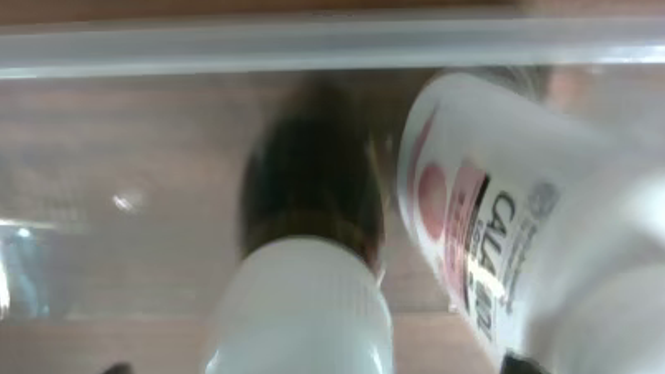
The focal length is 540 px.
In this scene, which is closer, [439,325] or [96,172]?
[96,172]

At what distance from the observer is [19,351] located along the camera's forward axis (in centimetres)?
23.2

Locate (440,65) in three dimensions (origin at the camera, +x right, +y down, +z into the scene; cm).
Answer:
(3.7, -4.1, 18.7)

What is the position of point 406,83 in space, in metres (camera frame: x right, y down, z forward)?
(0.025, -0.035, 0.187)

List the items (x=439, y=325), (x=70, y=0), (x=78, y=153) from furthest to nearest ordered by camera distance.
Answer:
(x=439, y=325) → (x=78, y=153) → (x=70, y=0)

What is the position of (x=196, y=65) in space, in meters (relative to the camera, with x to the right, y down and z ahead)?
(-0.048, -0.042, 0.185)

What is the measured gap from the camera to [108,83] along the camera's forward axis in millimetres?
187

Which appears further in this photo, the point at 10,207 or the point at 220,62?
the point at 10,207

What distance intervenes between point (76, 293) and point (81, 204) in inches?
1.69

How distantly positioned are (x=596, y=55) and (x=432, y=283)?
0.332ft

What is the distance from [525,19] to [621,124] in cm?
5.2

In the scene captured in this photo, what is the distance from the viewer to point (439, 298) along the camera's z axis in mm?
221

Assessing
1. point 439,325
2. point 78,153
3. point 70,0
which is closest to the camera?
point 70,0

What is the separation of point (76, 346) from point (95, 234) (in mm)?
60

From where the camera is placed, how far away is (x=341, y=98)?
19.0 cm

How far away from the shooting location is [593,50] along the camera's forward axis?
18.4 centimetres

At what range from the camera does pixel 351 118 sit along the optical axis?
192 mm

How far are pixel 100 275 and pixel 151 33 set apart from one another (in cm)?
10.3

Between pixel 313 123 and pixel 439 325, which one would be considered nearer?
pixel 313 123

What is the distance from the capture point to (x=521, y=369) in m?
0.087

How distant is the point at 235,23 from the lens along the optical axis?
0.180m

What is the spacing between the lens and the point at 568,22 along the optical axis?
0.181 meters
